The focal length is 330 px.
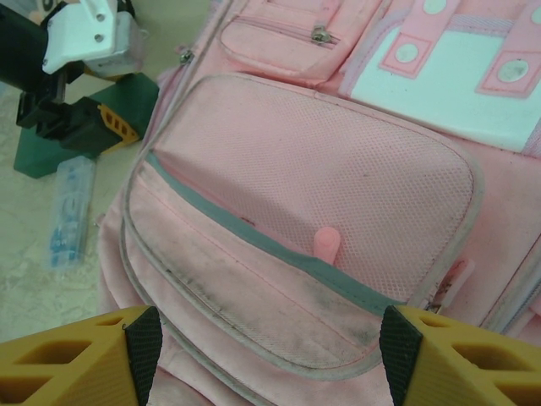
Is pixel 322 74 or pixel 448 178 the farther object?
pixel 322 74

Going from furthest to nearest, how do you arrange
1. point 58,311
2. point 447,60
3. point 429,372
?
point 58,311, point 447,60, point 429,372

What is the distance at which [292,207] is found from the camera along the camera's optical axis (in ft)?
0.611

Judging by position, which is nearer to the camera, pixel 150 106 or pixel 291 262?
pixel 291 262

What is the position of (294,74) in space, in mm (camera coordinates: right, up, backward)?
(15, 86, -220)

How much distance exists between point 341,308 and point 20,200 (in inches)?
17.28

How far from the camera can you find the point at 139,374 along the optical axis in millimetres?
81

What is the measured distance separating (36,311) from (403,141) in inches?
15.21

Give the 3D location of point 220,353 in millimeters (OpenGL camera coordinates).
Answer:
(-28, -82, -178)

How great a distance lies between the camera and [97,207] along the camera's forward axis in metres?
0.357

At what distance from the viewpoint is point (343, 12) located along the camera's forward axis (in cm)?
22.9

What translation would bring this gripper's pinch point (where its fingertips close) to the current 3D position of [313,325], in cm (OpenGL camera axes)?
(1.9, -2.4, -6.7)

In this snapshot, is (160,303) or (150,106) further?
(150,106)

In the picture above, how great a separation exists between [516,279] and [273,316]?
0.382ft

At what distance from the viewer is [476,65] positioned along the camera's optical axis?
182mm

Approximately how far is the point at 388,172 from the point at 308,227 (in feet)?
0.166

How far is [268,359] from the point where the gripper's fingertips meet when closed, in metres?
0.077

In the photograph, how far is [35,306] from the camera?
13.57 inches

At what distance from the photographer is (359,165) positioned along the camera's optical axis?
0.585 ft

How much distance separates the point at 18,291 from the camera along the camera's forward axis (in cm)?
36.2

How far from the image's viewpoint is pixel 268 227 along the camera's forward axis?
188mm

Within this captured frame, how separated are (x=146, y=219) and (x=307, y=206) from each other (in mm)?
116

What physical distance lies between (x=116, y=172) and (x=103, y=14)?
0.165 m

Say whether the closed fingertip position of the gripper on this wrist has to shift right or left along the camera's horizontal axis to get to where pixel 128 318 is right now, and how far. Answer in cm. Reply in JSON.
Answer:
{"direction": "left", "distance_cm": 3.6}

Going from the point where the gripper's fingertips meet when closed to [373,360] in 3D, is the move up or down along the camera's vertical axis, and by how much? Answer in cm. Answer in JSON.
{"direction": "down", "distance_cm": 3.2}

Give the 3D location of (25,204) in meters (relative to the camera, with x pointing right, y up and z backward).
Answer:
(-0.307, -0.003, -0.408)

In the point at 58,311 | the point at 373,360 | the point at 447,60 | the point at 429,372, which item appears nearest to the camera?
the point at 429,372
